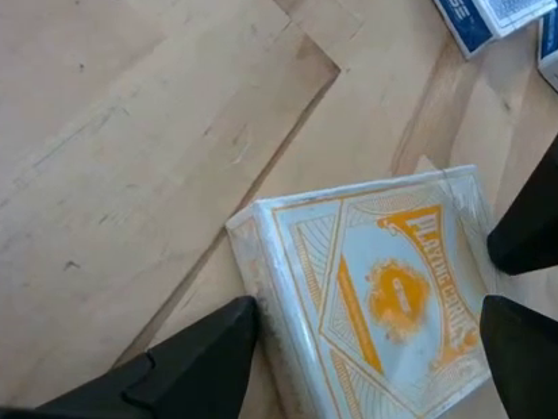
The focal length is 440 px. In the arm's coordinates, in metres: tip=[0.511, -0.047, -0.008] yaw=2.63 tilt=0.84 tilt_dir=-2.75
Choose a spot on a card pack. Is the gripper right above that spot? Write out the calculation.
Card pack: pixel (366, 334)
Spot straight below the gripper: (371, 314)
Gap right in the picture ≈ -0.003 m
Gap up in the picture ≈ -0.005 m
Picture right, in the arm's axes = (cos(yaw), sin(yaw)) = (cos(2.63), sin(2.63)) = (-0.872, 0.490)
Picture up, in the arm's axes = (-sin(yaw), cos(yaw)) = (-0.490, -0.872)
Move = gap right * picture right + gap up * picture up = -0.003 * (-0.872, 0.490) + (-0.005) * (-0.490, -0.872) = (0.005, 0.003) m
Goal = tip + move = (0.511, -0.047) + (0.005, 0.003) = (0.516, -0.044) m
Distance to move = sqrt(0.005^2 + 0.003^2) = 0.006 m
Lined up (within 0.02 m)? 0.006 < 0.02, so yes
